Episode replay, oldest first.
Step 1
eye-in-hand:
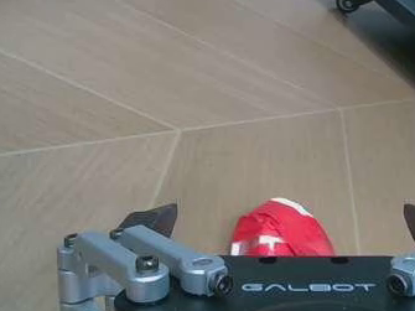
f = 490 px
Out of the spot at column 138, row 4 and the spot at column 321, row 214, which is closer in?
The spot at column 321, row 214
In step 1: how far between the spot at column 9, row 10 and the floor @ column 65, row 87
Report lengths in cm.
Around 8.5 cm
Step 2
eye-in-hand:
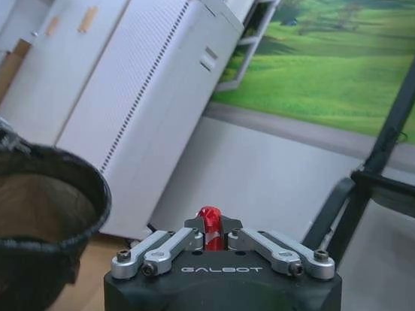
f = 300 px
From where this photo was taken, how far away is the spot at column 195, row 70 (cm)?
Around 113.5 cm
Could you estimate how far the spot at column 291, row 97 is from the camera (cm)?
Around 122.2 cm
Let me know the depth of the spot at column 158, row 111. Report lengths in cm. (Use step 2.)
Around 107.8 cm
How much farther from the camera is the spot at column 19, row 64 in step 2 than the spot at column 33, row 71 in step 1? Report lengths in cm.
215.7 cm
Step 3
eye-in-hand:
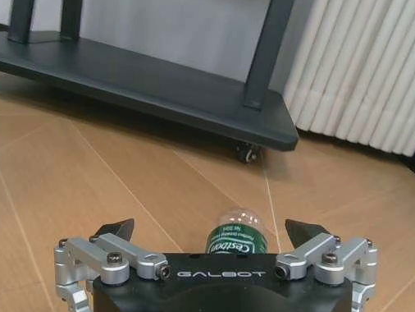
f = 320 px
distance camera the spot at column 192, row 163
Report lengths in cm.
Around 55.9 cm
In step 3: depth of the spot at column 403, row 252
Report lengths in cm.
Around 48.2 cm
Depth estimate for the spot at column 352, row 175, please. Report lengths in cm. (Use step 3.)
Around 71.3 cm
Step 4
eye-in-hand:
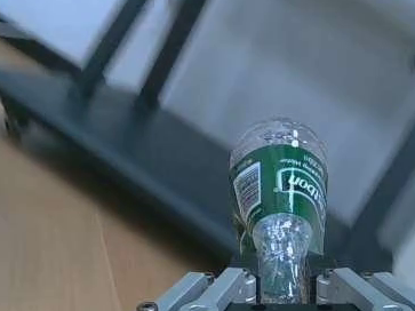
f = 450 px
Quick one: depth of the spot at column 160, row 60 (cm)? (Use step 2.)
Around 104.4 cm
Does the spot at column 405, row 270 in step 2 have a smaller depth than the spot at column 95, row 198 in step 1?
No
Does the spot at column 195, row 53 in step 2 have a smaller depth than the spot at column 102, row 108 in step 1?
No
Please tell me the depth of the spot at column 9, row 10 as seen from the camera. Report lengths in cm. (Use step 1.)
Around 35.6 cm
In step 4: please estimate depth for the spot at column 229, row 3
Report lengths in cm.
Around 101.9 cm
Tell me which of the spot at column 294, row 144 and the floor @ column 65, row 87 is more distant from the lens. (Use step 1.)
The spot at column 294, row 144
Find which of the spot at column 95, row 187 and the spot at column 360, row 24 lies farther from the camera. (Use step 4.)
The spot at column 360, row 24
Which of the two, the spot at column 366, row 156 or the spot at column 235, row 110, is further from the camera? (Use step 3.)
The spot at column 366, row 156
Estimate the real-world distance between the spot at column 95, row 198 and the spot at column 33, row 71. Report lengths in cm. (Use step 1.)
Around 10.6 cm
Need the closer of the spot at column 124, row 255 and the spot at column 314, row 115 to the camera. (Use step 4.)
The spot at column 124, row 255
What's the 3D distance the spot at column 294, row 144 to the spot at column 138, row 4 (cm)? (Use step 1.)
Around 19.7 cm
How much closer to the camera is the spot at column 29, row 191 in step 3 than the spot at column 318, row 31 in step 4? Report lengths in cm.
57.5 cm
